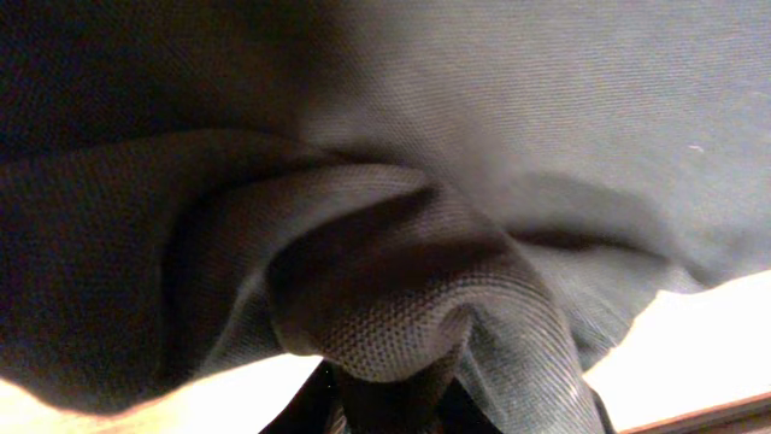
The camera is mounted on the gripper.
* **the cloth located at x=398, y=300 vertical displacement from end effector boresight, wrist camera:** up by 0.032 m
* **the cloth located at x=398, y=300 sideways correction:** right by 0.003 m
